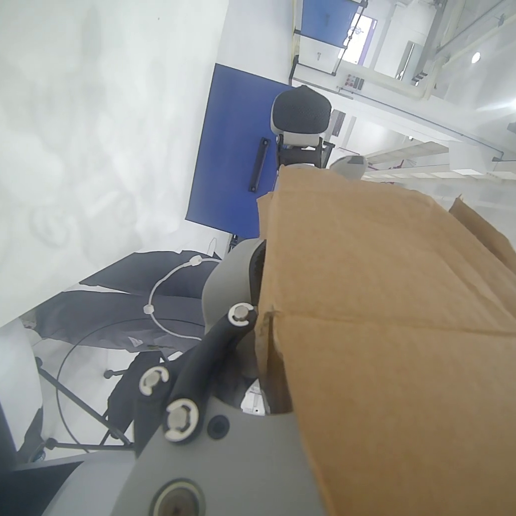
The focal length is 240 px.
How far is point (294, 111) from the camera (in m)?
0.225
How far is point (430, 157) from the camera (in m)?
5.899
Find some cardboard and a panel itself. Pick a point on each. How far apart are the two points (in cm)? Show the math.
Cardboard: at (442, 395), depth ≈ 5.8 cm
Panel itself: at (240, 97), depth ≈ 55.4 cm
Gap across the image ≈ 44.0 cm
Depth gap = 55.4 - 5.8 = 49.6 cm
Straight-line distance = √(gap across the image² + depth gap²) = √(44.0² + 49.6²) = 66.3 cm
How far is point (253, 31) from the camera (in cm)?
245.6
